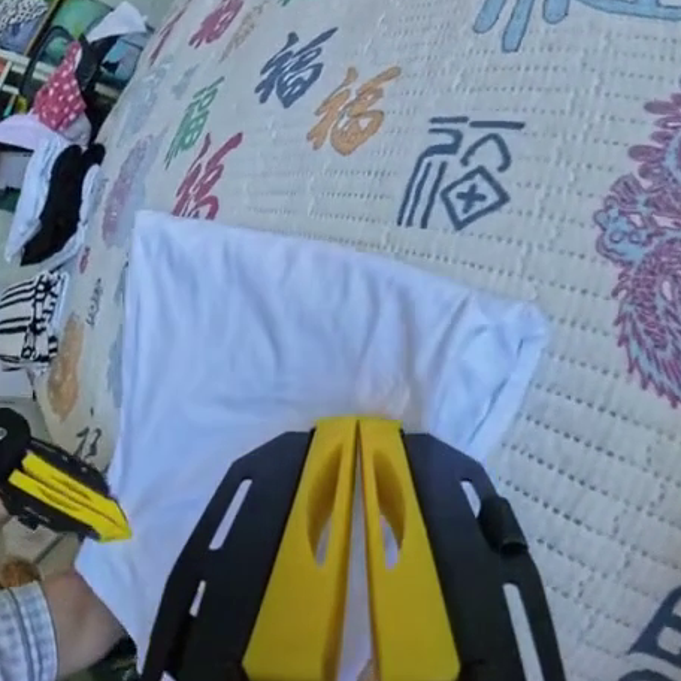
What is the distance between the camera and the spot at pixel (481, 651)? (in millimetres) About 51 millimeters
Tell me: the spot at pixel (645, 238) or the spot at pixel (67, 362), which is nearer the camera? The spot at pixel (645, 238)
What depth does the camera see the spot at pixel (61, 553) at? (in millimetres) About 1316 millimeters
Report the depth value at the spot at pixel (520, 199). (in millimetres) About 152 millimeters
